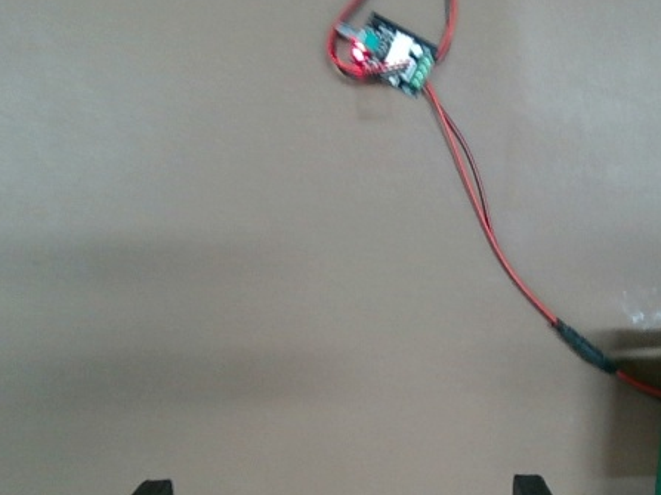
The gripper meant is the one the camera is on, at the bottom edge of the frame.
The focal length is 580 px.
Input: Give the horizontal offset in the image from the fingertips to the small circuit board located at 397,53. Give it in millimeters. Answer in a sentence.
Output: Seen from the wrist camera, the small circuit board located at 397,53 is offset from the fingertips by 19 millimeters right.
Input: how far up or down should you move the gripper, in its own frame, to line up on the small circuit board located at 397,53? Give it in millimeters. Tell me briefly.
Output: Go 185 millimeters up.
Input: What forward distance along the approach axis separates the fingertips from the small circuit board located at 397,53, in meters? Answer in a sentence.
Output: In the gripper's forward direction, the gap from the tips to the small circuit board located at 397,53 measures 0.219 meters.
